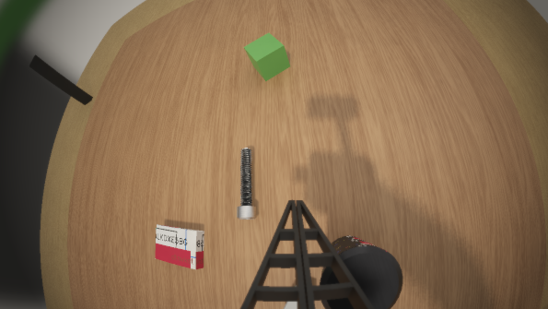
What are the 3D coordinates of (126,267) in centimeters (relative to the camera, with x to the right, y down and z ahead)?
(-28.9, 21.8, 29.3)

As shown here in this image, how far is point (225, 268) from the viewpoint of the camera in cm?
25.1

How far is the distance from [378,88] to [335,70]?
0.07 meters

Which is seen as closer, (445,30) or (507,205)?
(507,205)

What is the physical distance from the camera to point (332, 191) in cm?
24.9

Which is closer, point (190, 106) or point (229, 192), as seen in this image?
point (229, 192)

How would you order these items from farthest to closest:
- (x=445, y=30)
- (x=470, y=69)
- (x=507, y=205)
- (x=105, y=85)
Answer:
(x=105, y=85) > (x=445, y=30) > (x=470, y=69) > (x=507, y=205)

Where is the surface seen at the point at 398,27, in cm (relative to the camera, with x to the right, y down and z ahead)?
(24.6, -25.5, 30.8)

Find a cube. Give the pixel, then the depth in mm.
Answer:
(267, 56), 293 mm

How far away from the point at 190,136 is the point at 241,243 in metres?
0.20

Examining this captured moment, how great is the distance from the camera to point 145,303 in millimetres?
259

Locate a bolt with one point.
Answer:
(246, 187)

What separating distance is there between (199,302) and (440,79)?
0.52 m

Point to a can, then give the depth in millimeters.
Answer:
[367, 273], 99 millimeters

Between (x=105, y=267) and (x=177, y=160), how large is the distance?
1.047ft

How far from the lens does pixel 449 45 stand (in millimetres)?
265

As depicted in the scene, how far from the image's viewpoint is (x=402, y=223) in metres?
0.21

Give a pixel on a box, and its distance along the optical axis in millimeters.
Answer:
[180, 246], 256 millimeters

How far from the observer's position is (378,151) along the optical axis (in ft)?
0.82

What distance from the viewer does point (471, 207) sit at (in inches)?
7.22

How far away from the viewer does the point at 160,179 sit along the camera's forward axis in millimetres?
331
